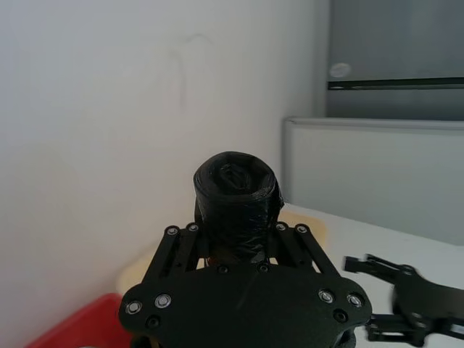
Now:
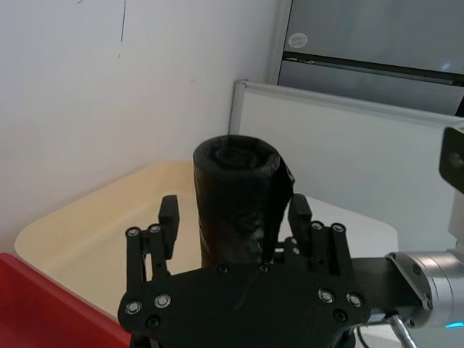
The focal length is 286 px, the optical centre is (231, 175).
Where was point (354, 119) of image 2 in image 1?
[407, 142]
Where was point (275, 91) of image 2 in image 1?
[323, 123]
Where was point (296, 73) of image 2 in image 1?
[343, 101]
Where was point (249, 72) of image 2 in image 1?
[296, 109]
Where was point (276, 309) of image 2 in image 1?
on the gripper
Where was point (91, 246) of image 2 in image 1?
hidden
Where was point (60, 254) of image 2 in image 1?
hidden
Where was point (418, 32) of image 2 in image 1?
out of view
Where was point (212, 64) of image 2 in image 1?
[259, 112]
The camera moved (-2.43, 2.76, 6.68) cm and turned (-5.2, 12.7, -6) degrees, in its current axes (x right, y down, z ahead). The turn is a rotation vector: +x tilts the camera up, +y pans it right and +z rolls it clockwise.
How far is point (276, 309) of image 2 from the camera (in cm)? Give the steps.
Match in image 1: it moves with the camera, so can't triangulate
Depth by eye ≈ 10.3 cm
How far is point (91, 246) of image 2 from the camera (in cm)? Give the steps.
Match in image 1: hidden, so can't triangulate
Depth by eye ≈ 47.4 cm
